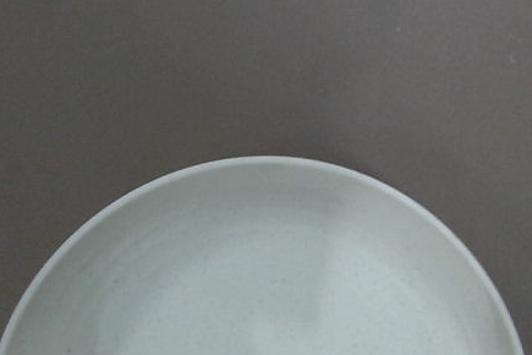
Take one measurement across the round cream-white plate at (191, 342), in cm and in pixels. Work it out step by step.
Actual size ≈ 18.0 cm
Edges: (15, 310), (506, 310)
Size in pixels = 506 - 15 = 491 px
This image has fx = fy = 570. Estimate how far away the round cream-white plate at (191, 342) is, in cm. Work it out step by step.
Depth = focal length · actual size / size in pixels = 570 · 18.0 / 491 = 20.9 cm
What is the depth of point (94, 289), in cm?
21.9
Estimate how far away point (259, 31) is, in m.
0.247
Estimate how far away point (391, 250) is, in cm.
23.4
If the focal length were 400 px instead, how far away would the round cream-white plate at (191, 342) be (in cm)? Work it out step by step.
Depth = focal length · actual size / size in pixels = 400 · 18.0 / 491 = 14.7 cm
